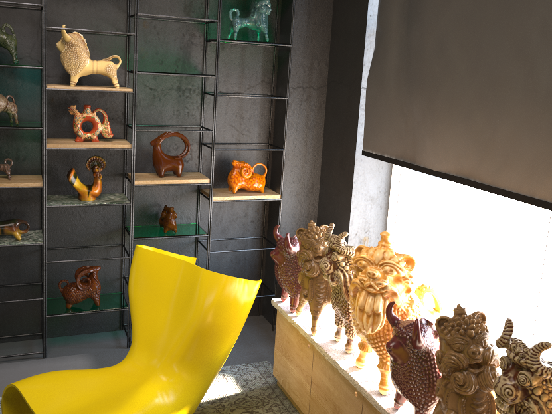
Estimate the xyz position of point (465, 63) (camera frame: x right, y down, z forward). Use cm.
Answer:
(88, -67, 273)

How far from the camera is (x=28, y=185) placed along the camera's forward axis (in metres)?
3.28

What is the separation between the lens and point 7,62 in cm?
332

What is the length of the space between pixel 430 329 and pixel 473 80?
3.88 ft

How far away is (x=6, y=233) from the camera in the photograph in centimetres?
337

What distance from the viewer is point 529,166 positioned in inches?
96.1

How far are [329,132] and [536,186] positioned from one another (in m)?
1.73

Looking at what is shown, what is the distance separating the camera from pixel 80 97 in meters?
3.52

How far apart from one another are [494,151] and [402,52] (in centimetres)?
89

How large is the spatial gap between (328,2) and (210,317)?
2.29 metres

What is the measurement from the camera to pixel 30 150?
11.4 feet

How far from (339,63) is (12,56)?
1986 mm

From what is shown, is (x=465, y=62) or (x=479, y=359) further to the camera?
(x=465, y=62)

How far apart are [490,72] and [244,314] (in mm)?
1567

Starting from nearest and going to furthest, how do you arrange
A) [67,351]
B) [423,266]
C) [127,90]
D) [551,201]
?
1. [551,201]
2. [127,90]
3. [67,351]
4. [423,266]

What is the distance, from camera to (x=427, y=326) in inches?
85.4

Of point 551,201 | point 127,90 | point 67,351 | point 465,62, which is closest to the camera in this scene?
point 551,201

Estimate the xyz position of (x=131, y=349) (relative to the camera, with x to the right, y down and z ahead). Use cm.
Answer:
(-69, 68, 283)

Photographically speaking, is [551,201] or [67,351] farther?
[67,351]

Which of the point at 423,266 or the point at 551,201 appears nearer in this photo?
the point at 551,201

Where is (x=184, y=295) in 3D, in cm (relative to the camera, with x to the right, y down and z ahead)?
(-42, 40, 272)

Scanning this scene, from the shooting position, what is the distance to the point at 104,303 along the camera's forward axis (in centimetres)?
372

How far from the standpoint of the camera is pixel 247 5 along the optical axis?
3.80 meters
